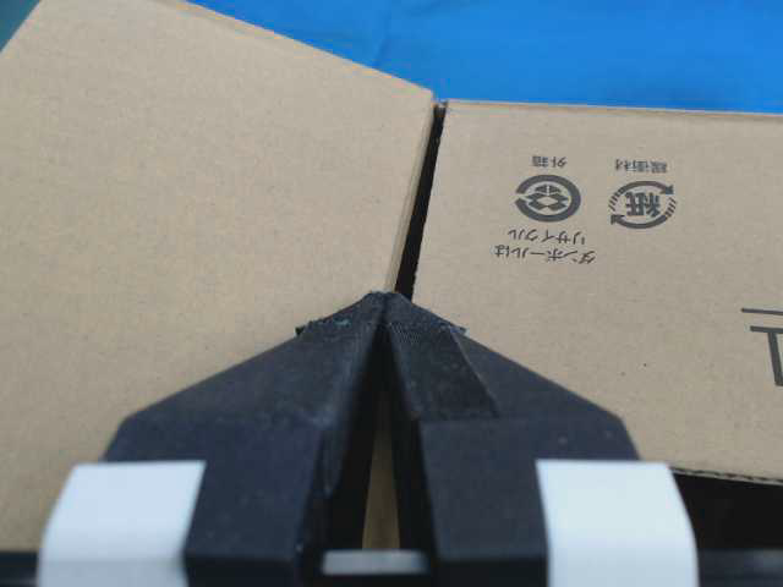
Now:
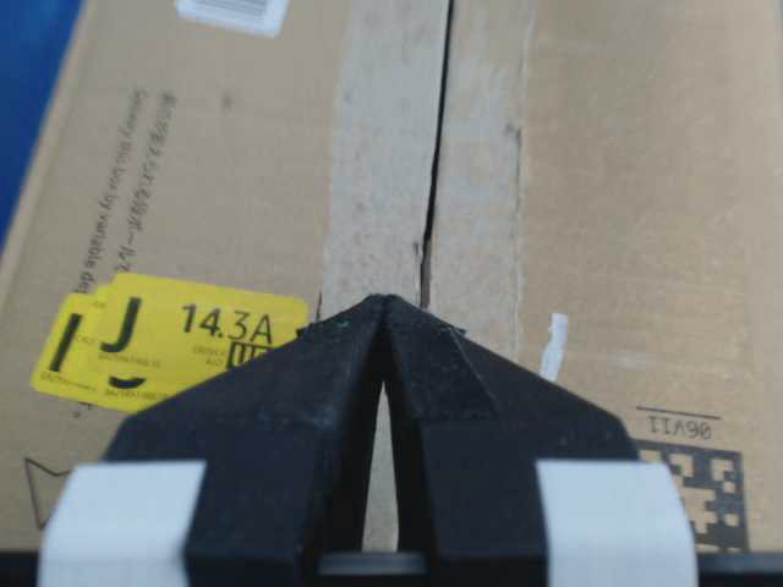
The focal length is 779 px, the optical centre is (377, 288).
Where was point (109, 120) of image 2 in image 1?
hidden
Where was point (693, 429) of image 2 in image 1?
out of view
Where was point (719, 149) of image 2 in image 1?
out of view
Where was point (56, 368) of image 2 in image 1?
out of view
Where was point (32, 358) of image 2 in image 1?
out of view
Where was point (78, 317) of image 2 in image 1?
out of view
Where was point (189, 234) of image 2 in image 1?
out of view
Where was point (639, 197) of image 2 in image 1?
out of view
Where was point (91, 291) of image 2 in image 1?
out of view
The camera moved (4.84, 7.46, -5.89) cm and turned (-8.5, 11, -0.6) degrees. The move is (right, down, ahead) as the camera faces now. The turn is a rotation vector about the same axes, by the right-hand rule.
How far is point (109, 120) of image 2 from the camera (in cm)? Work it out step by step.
Same point in image 1: hidden, so can't triangulate
Depth ≈ 20.6 cm
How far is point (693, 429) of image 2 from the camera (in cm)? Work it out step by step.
Same point in image 1: out of view, so can't triangulate
Depth ≈ 18.7 cm
